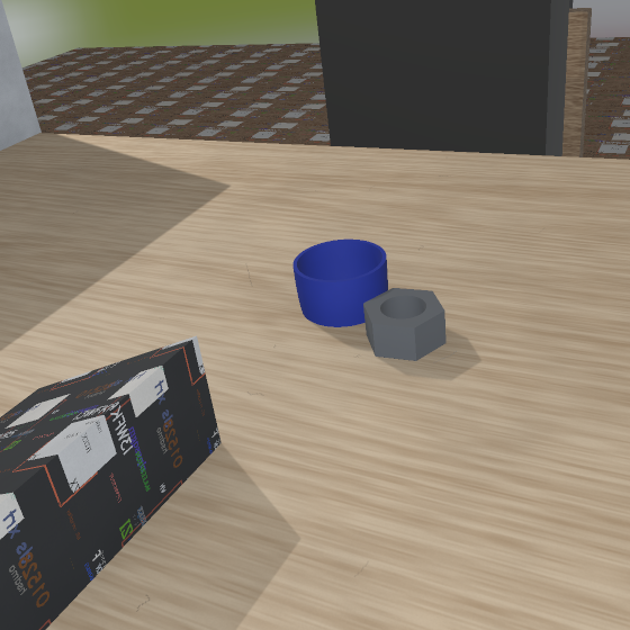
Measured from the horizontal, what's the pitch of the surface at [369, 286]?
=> 89 degrees
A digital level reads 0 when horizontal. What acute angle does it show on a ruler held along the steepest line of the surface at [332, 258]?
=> 89 degrees
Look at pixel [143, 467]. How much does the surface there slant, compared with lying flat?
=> 90 degrees
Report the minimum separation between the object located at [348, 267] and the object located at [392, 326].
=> 0.9 centimeters
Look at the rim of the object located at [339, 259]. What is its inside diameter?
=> 4.9 centimeters
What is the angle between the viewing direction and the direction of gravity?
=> 60 degrees
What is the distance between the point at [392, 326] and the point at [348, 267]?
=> 8.9 centimeters
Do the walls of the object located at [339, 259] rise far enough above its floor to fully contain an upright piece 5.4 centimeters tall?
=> No
